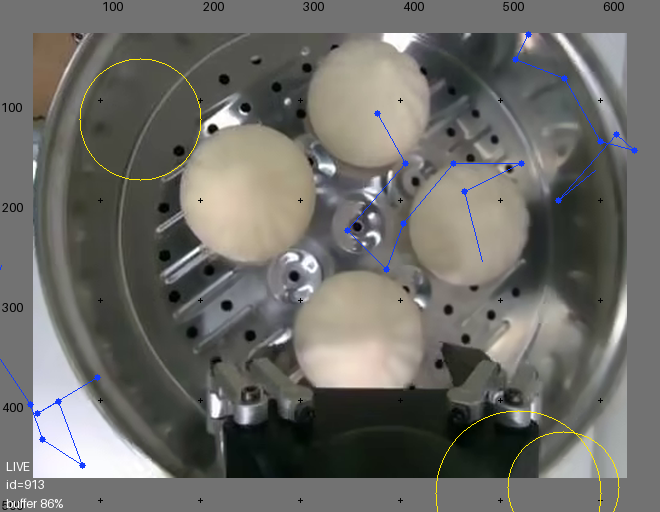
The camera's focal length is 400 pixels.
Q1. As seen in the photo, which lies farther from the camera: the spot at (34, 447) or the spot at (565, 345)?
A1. I think the spot at (34, 447).

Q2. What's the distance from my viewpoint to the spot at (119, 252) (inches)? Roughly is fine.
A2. 9 inches.

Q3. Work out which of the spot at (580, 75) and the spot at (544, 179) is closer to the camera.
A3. That's the spot at (580, 75).

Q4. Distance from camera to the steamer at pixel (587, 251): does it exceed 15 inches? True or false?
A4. false

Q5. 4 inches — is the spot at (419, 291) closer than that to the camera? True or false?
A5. false

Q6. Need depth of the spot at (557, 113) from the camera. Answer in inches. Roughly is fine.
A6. Maybe 10 inches.

